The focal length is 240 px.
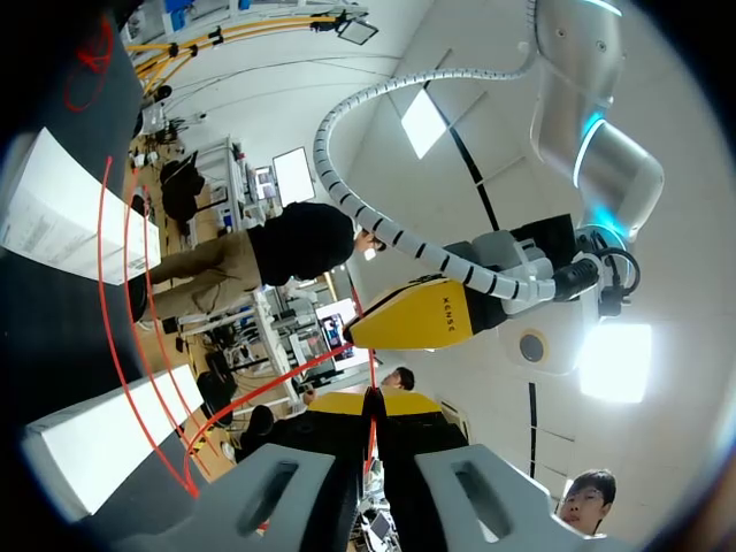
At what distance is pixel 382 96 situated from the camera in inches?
100.29

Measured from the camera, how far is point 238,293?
1153mm

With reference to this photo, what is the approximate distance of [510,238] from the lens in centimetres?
10.0

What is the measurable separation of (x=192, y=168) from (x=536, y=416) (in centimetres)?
352.3

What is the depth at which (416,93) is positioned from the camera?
6.577ft

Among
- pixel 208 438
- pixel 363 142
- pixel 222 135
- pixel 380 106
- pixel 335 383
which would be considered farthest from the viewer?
pixel 335 383

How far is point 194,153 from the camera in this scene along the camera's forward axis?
1.077 metres

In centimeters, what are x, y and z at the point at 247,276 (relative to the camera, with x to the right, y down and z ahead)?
(-65.6, -2.6, 114.0)

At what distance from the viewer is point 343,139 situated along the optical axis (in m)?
3.334

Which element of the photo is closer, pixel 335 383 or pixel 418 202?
pixel 418 202

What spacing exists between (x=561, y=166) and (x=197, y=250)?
1.489 metres

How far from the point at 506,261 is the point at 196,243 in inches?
106.08

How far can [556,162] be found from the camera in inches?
7.77

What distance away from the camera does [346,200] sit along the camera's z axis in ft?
0.329

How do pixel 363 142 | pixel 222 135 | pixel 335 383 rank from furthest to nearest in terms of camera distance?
pixel 335 383
pixel 363 142
pixel 222 135

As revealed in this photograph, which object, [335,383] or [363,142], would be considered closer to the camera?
[363,142]

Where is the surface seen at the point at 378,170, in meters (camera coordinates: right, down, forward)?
(0.073, -1.704, 3.465)

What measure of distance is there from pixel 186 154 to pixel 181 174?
147.7 centimetres

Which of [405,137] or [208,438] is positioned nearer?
[208,438]

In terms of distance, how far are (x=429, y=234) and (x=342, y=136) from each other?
81.80 inches

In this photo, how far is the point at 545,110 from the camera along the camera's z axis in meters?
0.162

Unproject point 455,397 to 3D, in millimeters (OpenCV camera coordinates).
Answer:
(1219, 1725, 3176)

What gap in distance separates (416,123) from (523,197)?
1458 mm
